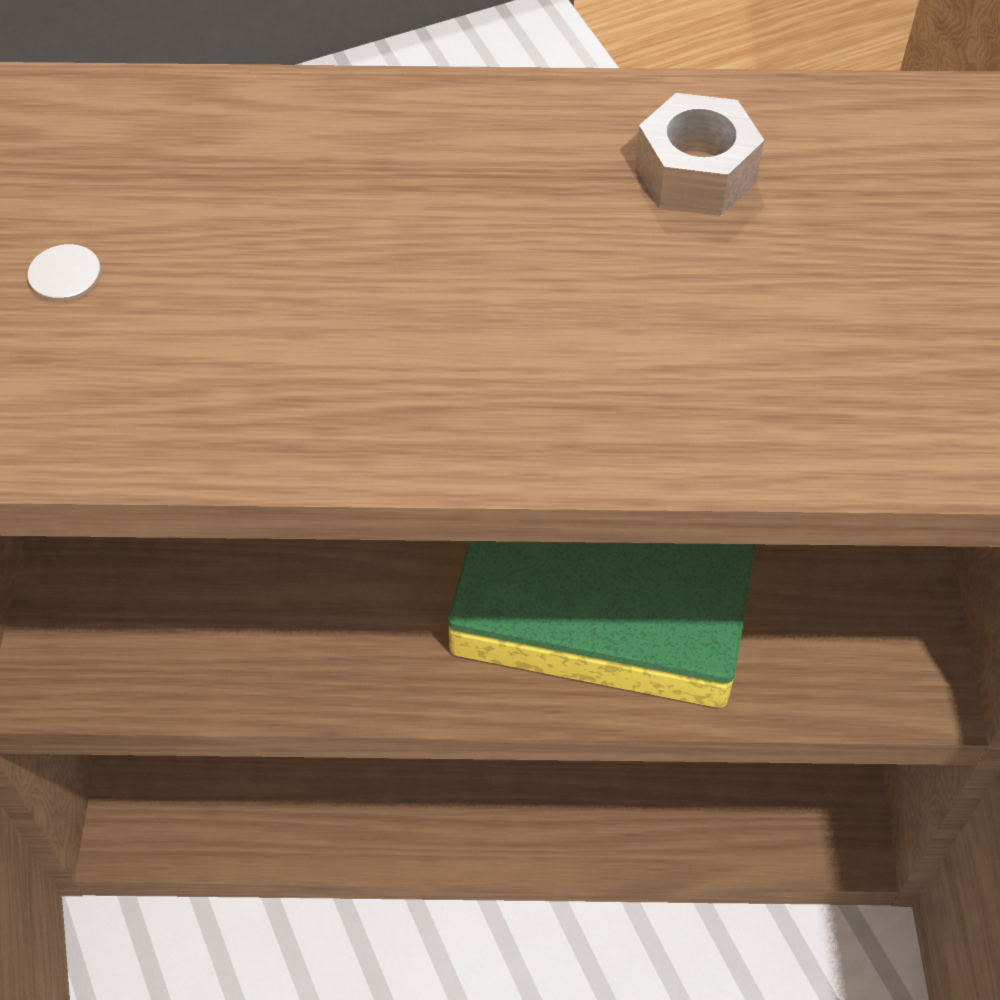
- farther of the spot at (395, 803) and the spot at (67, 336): spot at (395, 803)
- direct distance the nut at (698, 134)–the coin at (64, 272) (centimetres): 19.3
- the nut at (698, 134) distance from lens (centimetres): 47.3
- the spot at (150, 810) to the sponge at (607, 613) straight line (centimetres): 24.4
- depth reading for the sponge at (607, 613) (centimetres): 51.7
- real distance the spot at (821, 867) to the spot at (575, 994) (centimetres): 11.3
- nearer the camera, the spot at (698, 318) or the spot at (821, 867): spot at (698, 318)
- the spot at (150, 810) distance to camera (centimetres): 65.0
